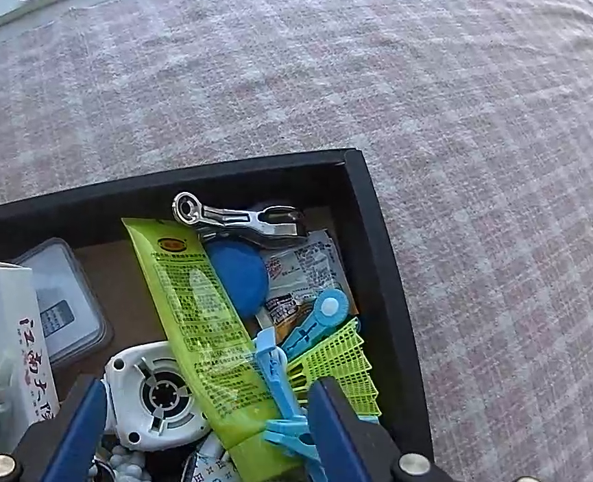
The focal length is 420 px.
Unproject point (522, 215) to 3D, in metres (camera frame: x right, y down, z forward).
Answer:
(0.180, -0.023, 0.299)

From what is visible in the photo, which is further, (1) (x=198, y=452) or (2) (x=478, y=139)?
(2) (x=478, y=139)

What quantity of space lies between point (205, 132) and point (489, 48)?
1.045 ft

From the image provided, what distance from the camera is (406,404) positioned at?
18.7cm

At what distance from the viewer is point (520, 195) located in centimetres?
30.6

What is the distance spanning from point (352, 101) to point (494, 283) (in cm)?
16.8

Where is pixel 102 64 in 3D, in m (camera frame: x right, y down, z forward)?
(-0.150, -0.149, 0.297)

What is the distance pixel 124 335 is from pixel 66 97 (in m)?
0.198

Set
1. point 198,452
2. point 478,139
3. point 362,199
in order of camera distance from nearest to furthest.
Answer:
point 198,452, point 362,199, point 478,139

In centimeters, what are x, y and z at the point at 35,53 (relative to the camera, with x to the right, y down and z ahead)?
(-22.1, -17.6, 29.7)

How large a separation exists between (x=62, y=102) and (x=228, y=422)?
265mm

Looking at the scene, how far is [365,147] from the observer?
295 mm

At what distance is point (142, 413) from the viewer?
6.33 inches

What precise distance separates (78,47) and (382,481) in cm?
37.5

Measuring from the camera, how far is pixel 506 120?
0.338m

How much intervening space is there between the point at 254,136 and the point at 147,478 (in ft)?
0.729

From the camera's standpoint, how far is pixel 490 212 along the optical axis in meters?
0.293

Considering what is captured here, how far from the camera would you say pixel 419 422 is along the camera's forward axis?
0.184m

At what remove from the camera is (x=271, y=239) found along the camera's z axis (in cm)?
24.6

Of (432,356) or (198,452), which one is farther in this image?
(432,356)

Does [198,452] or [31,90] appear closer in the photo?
[198,452]

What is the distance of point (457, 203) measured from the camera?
0.290 meters

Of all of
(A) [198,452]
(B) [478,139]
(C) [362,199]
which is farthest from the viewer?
(B) [478,139]
